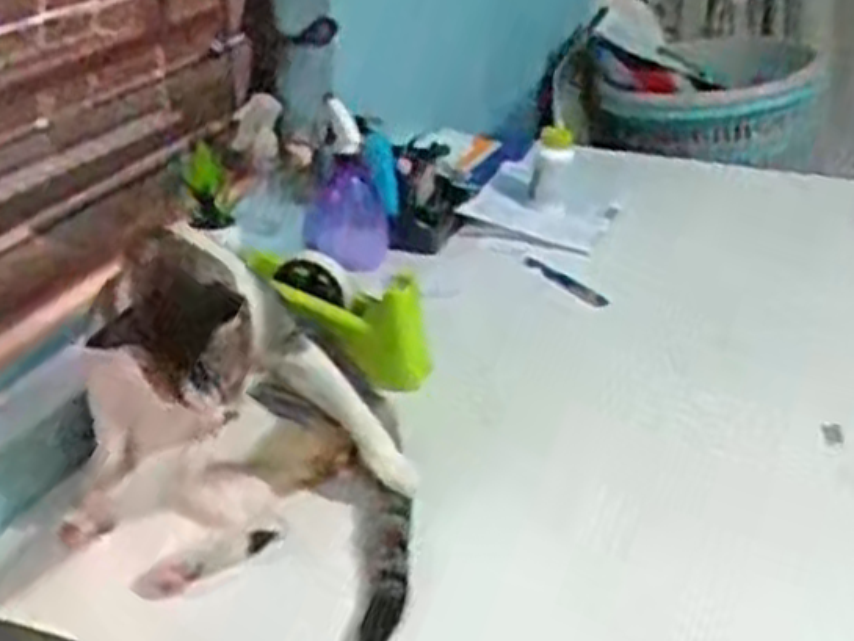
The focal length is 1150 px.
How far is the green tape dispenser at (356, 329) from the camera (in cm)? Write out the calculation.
Endpoints: (260, 250), (411, 391)
Real size ≈ 19.7 cm
Size in pixels = √((411 − 260)² + (391 − 250)²) = 207 px
Distance from the camera = focal length × real size ÷ size in pixels = 1150 × 19.7 ÷ 207 = 109.4 cm
